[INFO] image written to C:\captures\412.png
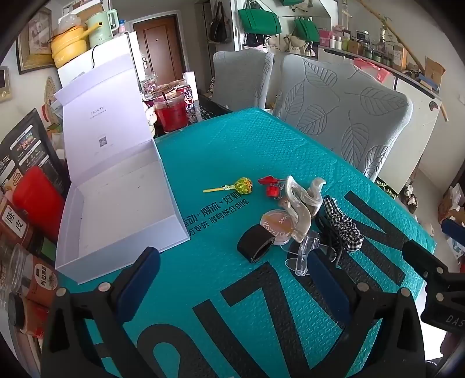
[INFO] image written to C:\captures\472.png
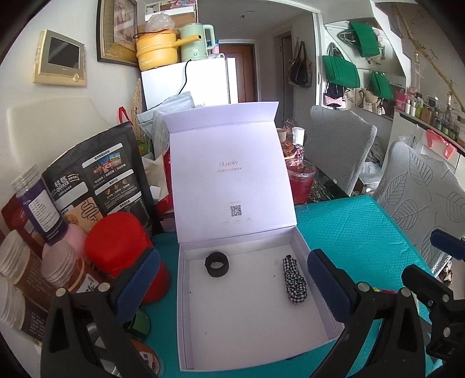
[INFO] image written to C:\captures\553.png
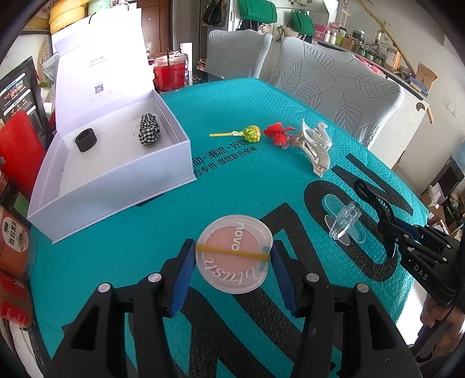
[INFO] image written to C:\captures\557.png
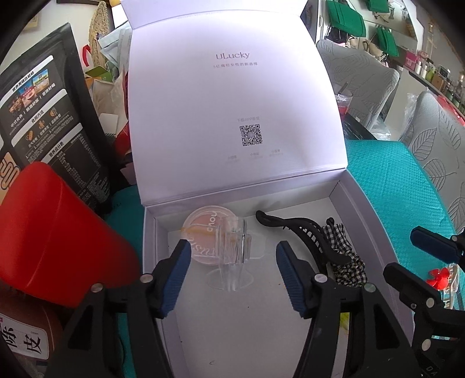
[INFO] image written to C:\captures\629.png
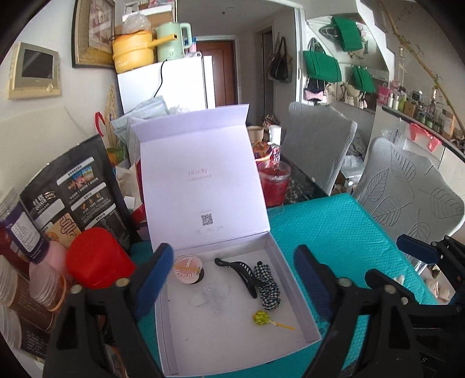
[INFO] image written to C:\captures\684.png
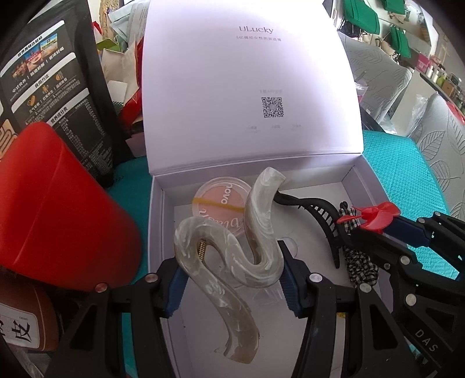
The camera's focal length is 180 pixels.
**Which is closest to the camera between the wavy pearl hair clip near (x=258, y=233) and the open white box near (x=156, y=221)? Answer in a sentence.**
The wavy pearl hair clip is closest.

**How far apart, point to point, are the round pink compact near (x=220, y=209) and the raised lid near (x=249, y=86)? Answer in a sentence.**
I'd say 107 millimeters.

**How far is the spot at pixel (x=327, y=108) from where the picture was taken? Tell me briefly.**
Looks like 141 millimeters.

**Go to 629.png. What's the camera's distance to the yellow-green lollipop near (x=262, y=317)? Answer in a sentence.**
It's roughly 230 millimeters from the lens.

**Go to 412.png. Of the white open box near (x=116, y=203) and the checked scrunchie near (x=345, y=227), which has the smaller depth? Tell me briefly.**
The checked scrunchie, I think.

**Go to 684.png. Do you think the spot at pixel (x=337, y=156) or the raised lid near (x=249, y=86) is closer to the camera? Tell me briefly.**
Closer: the raised lid near (x=249, y=86)

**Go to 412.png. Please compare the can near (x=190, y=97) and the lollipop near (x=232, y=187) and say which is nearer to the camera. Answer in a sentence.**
Pretty sure it's the lollipop.

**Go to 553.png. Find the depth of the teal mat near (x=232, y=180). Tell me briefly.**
About 218 millimeters.

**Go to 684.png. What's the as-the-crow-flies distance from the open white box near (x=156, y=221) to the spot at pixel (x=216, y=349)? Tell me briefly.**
roughly 126 millimeters

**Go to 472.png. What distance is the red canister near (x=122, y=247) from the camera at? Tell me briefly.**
196 millimeters.

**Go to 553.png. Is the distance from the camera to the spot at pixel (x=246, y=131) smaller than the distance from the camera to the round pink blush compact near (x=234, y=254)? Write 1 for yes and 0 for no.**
0

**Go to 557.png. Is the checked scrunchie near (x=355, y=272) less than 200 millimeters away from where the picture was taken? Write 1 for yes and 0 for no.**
1

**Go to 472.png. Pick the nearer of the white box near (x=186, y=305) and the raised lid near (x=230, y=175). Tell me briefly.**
Should be the white box.

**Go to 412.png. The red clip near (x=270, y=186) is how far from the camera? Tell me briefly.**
Depth: 270 millimeters.

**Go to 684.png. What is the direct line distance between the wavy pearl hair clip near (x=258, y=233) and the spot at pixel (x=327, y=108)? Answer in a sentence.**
That's roughly 139 millimeters.

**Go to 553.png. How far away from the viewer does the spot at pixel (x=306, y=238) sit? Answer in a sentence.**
It's 175 millimeters away.

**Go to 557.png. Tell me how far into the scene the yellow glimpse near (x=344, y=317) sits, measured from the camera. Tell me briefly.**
Close to 113 millimeters.

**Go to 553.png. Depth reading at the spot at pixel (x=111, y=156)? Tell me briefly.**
233 millimeters from the camera.

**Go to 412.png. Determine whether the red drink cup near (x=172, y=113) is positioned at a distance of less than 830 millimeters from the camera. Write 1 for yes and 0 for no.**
1

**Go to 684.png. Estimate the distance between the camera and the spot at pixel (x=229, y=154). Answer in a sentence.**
The depth is 144 millimeters.

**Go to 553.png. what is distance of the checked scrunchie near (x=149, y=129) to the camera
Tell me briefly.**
Close to 220 millimeters.

